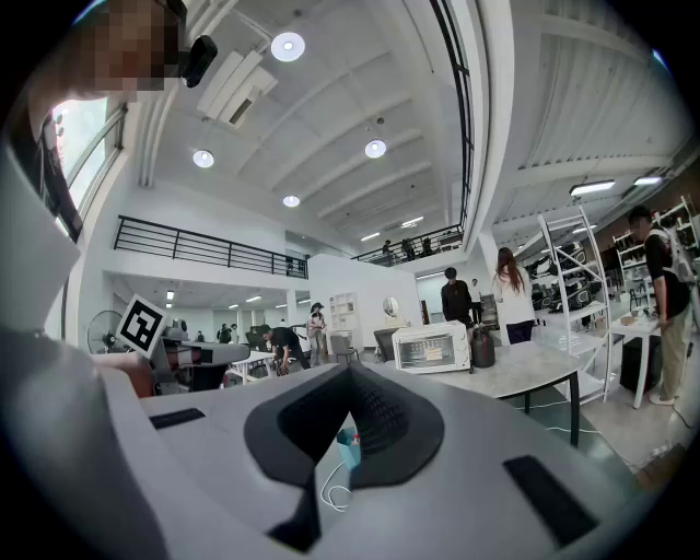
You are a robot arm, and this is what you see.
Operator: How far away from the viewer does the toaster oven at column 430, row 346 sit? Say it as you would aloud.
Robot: Three feet.
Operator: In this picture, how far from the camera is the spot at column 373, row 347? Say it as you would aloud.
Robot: Fifteen feet.
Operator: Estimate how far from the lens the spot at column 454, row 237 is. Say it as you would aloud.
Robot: Seventeen feet.
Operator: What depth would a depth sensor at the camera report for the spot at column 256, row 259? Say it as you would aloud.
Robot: Sixteen feet.
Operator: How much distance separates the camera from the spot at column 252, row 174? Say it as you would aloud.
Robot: Fifteen feet.
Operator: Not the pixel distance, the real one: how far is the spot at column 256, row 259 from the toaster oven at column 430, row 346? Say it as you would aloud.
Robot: Eighteen feet.
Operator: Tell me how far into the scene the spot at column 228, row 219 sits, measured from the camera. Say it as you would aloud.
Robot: Fourteen feet.
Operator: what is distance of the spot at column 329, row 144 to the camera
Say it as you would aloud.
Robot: Fourteen feet.
